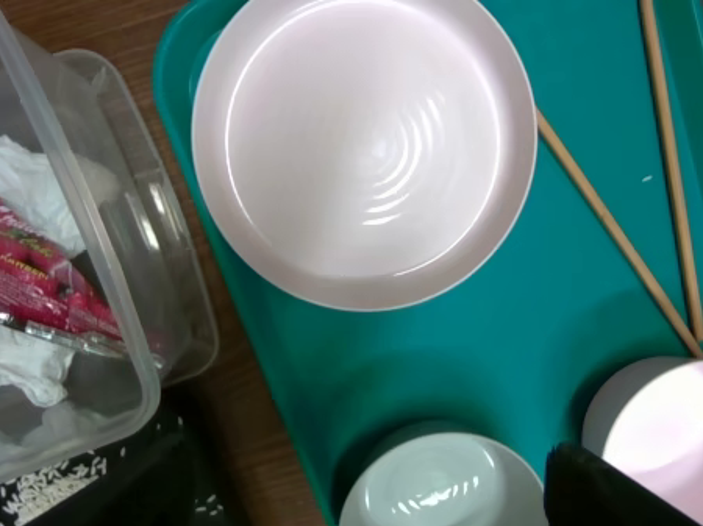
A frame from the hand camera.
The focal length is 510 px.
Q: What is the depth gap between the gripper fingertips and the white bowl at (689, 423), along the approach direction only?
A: 7.3 inches.
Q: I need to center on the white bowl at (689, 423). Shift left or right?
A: Right.
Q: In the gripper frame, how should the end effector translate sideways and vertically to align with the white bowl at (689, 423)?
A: Right 8.1 inches / down 6.1 inches.
